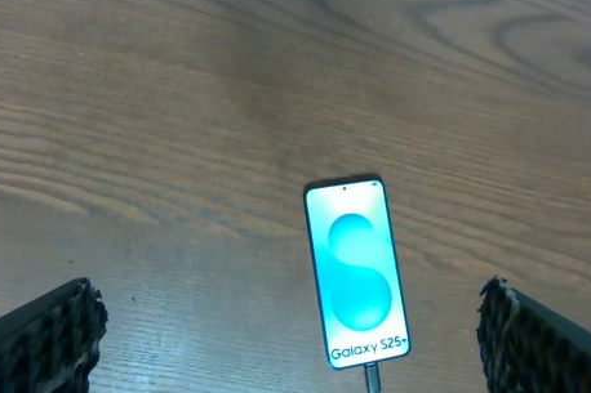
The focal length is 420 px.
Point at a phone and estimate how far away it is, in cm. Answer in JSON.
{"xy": [363, 313], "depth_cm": 35.9}
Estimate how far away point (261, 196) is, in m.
0.372
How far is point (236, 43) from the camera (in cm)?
39.0
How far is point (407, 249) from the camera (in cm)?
38.4
